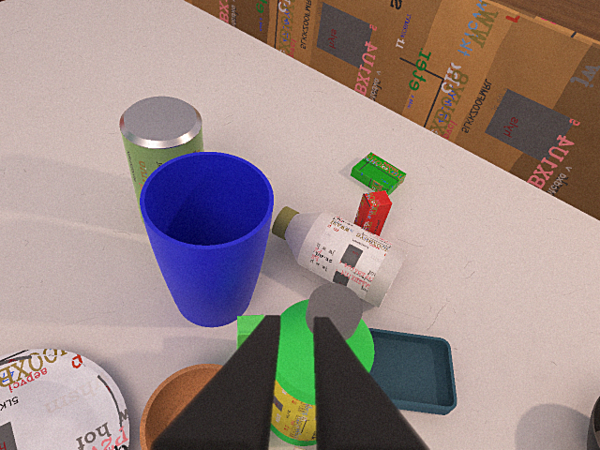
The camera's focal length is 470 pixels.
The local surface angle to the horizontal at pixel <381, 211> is 90 deg.
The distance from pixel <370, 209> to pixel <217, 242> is 14.4 centimeters.
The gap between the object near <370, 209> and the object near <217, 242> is 11.1 centimeters.
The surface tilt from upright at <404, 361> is 90 deg.
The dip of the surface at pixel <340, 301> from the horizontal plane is 0 deg.
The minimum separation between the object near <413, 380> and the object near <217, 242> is 10.1 centimeters.
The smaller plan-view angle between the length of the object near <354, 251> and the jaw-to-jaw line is 28 deg.
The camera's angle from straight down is 40 deg.
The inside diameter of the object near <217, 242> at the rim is 8.5 centimeters.
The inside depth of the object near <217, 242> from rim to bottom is 12.3 centimeters.
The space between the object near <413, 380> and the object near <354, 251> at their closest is 1.9 centimeters.
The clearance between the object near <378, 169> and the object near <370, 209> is 4.9 centimeters.
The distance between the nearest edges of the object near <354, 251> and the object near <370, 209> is 1.0 centimeters.
